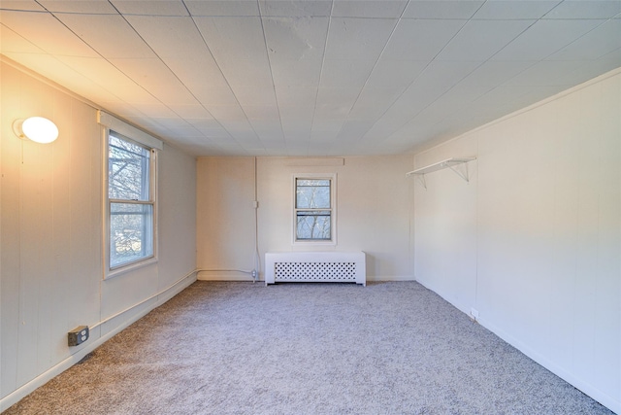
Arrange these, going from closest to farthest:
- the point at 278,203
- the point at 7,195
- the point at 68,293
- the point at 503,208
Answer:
the point at 7,195 < the point at 68,293 < the point at 503,208 < the point at 278,203

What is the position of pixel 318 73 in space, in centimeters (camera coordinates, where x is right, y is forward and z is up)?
(6, 165, 89)

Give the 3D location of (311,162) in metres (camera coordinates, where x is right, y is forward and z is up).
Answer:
(0.03, 4.41, 0.80)

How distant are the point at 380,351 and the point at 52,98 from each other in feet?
10.9

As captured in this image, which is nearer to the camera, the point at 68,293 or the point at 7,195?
the point at 7,195

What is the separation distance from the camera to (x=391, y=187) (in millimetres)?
4398

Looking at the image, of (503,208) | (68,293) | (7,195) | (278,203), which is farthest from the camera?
(278,203)

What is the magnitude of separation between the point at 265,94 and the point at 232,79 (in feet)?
1.00

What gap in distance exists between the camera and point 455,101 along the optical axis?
2.10m

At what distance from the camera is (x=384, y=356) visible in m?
2.14

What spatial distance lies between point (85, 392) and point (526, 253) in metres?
3.61

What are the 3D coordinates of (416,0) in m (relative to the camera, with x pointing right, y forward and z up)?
(0.46, 1.07, 0.90)

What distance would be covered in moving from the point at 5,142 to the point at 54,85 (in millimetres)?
582

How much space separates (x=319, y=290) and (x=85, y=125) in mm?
3404

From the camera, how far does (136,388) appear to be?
1.74 metres

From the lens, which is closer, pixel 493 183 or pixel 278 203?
pixel 493 183

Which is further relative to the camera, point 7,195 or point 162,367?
point 162,367

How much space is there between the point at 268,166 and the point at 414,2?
3583mm

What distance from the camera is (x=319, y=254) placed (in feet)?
13.8

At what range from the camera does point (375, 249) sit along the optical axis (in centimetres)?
440

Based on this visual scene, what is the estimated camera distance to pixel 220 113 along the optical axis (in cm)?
237

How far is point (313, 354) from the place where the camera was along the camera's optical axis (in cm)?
216

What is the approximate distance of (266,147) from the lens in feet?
12.3
